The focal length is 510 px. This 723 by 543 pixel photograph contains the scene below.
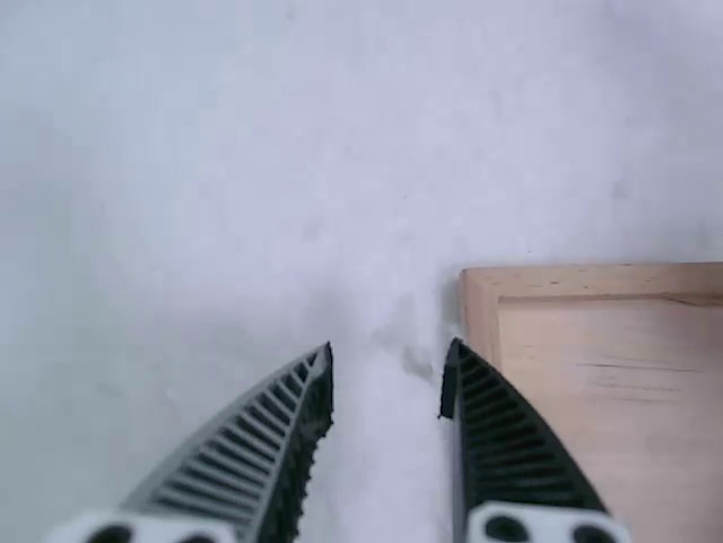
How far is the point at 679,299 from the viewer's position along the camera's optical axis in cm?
15.9

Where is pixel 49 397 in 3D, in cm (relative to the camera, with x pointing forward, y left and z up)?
(15.6, 9.5, -3.8)

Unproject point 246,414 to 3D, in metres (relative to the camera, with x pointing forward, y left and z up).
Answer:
(0.099, 0.022, -0.027)

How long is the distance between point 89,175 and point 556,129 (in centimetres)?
16.1

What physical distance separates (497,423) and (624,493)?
0.237 feet

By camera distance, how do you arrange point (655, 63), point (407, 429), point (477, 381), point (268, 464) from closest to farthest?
point (268, 464) → point (477, 381) → point (407, 429) → point (655, 63)

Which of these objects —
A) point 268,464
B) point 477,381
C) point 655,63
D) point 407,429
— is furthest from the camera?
point 655,63

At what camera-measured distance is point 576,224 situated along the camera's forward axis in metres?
0.167

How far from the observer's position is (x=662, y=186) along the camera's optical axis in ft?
0.558

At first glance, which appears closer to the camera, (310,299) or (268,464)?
(268,464)

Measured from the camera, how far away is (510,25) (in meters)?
0.188

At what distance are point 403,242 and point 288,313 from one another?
0.044 metres

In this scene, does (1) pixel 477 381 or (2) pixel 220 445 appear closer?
(2) pixel 220 445

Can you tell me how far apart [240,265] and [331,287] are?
3.1 cm

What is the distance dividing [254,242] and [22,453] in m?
0.093

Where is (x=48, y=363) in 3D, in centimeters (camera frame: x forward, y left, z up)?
(15.9, 9.7, -2.8)

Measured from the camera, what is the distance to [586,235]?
166mm

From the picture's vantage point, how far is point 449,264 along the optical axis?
0.164 m

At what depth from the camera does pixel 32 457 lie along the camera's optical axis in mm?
151

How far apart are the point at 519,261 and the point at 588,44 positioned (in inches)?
3.44

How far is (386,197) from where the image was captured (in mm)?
171

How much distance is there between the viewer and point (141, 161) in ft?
0.579

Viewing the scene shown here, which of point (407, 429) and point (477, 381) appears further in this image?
point (407, 429)
